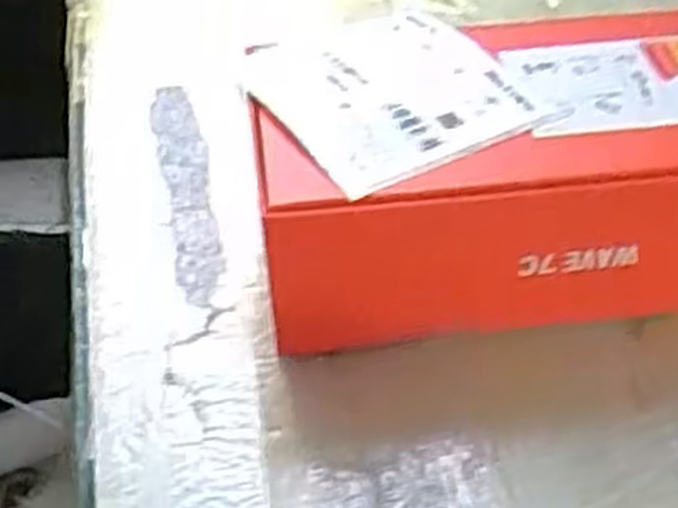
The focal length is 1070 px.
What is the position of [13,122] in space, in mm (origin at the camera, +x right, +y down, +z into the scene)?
(-459, -185, 1538)

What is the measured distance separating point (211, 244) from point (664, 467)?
16.7cm

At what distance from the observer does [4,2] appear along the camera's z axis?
135.4 centimetres

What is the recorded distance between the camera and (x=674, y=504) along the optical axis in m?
0.279

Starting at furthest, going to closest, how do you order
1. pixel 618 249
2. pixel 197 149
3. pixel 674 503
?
pixel 197 149 > pixel 618 249 > pixel 674 503

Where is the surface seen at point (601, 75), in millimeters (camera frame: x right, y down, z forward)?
(81, -55, 327)

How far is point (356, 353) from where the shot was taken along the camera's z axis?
324 millimetres

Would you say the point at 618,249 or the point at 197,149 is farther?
the point at 197,149

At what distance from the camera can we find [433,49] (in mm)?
340

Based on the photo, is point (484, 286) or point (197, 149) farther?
point (197, 149)

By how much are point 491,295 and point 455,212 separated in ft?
0.113

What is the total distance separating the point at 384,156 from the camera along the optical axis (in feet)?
0.993

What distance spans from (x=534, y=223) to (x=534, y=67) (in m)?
0.060

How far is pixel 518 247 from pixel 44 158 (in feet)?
4.530

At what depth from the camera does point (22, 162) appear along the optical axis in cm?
159.9

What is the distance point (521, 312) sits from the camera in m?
0.322

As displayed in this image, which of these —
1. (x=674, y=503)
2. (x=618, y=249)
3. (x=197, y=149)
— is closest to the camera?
(x=674, y=503)

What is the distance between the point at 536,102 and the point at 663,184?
0.048m

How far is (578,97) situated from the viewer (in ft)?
1.048

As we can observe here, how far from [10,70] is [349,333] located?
48.61 inches

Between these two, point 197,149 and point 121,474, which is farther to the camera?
point 197,149

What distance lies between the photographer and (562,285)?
0.315 metres

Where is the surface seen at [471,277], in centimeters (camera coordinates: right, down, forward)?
(3.9, 0.7, 31.0)
